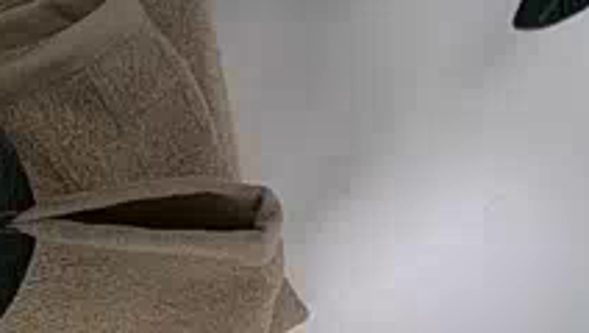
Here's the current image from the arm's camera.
(1) Please tell me the depth of the point at (359, 237) as seen from the camera.
(1) 203 mm (2) 342 mm (3) 575 mm
Solution: (2) 342 mm
(2) Camera distance of the point at (218, 95)?
(1) 272 mm (2) 99 mm (3) 164 mm (4) 60 mm
Solution: (1) 272 mm
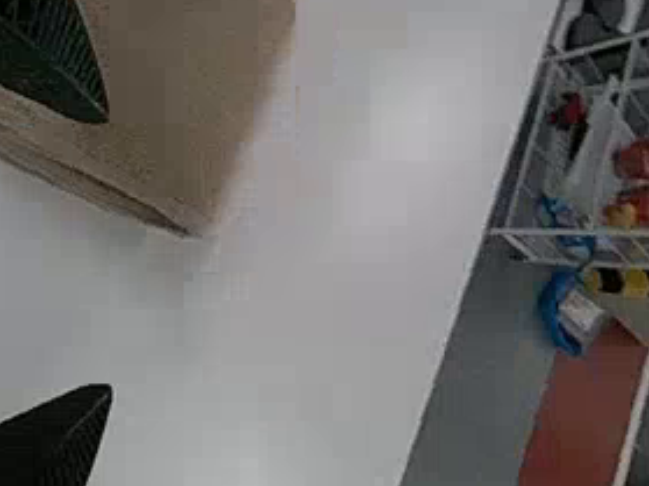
(3) Please tell me the depth of the point at (96, 212) as seen from the camera.
(1) 644 mm (2) 301 mm (3) 1379 mm
Solution: (2) 301 mm
(4) Camera distance of the point at (312, 161)?
(1) 704 mm (2) 391 mm (3) 217 mm
Solution: (2) 391 mm
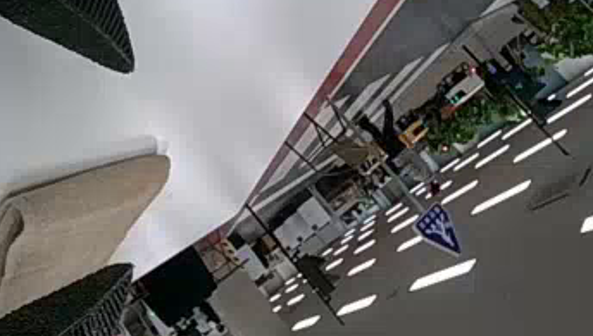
(5) Please tell me the depth of the folded towel at (81, 216) as seen from the camera.
(1) 1708 mm (2) 181 mm (3) 383 mm (4) 809 mm
Solution: (3) 383 mm
(6) Camera distance of the point at (202, 195)?
(1) 729 mm (2) 1185 mm
Solution: (1) 729 mm
